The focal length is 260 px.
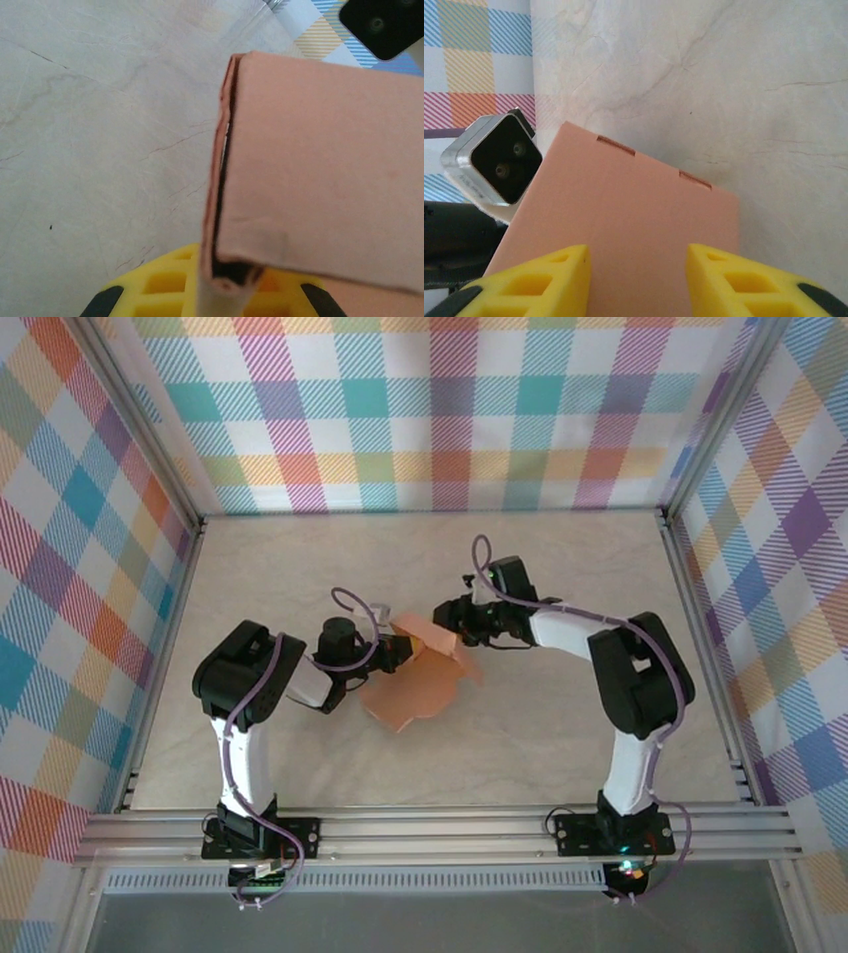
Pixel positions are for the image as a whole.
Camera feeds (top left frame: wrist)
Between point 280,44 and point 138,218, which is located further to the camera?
point 280,44

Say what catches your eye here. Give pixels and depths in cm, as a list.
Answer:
- folded panel (324, 171): 5.1 cm

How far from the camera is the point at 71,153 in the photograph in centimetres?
11.7

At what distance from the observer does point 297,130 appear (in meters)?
0.05

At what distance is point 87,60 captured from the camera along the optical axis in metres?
0.15

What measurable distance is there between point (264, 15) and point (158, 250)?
566mm

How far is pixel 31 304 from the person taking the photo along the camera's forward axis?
8.2cm

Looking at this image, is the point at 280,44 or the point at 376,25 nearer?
the point at 376,25

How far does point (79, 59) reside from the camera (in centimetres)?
14.8

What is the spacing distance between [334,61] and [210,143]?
23.20 inches

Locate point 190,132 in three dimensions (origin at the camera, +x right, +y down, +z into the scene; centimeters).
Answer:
(-1.3, -1.9, 18.1)

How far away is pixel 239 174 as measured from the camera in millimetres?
51

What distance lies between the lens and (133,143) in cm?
14.3

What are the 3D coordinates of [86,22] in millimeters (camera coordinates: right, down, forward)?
(-79, -89, 168)

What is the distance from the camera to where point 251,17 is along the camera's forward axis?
46.7 centimetres

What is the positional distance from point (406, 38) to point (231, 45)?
0.704ft

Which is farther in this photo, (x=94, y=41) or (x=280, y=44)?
(x=280, y=44)

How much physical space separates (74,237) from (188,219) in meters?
0.06
